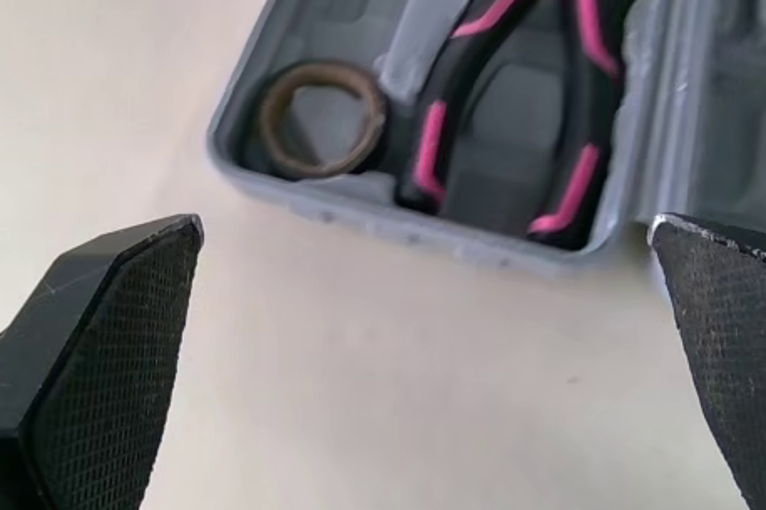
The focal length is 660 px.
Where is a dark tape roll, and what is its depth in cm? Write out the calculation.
Pixel: (350, 77)
Edges: (258, 119), (385, 119)
Size in the image = 385 - 258 = 127 px
Physical size ≈ 3.9 cm
Distance = focal length * physical size / size in the image = 660 * 3.9 / 127 = 20.3 cm
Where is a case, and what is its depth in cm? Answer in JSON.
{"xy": [758, 122], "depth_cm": 19.4}
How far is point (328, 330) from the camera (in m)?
0.183
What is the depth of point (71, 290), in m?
0.070
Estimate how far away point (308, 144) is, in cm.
20.3
